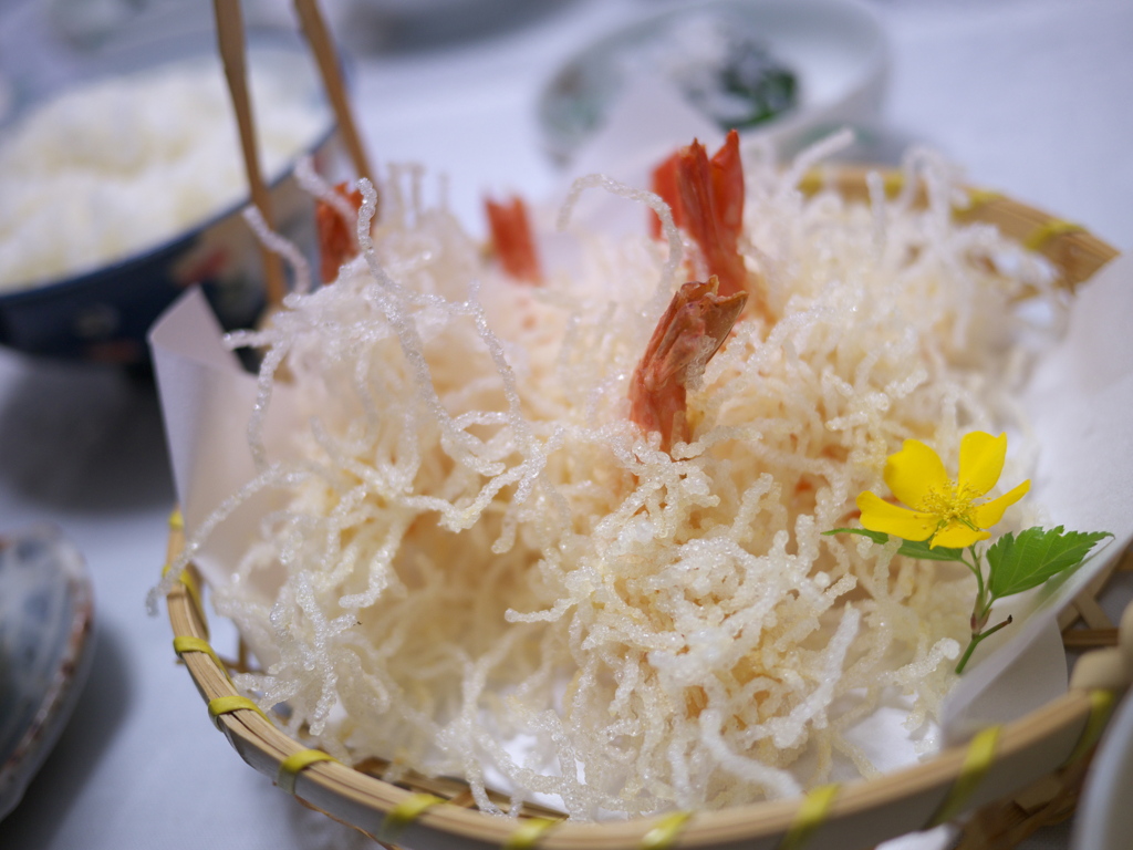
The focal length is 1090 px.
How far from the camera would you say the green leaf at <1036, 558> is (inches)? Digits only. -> 8.7
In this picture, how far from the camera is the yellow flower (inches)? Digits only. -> 9.1
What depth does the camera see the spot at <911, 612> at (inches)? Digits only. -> 9.4
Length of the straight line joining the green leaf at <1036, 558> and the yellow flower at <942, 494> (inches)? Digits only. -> 0.9
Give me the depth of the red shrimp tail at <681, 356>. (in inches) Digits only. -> 9.1
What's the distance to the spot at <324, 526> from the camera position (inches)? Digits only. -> 10.1
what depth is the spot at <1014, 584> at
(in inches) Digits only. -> 8.8
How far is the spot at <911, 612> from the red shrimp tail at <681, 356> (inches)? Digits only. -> 3.0
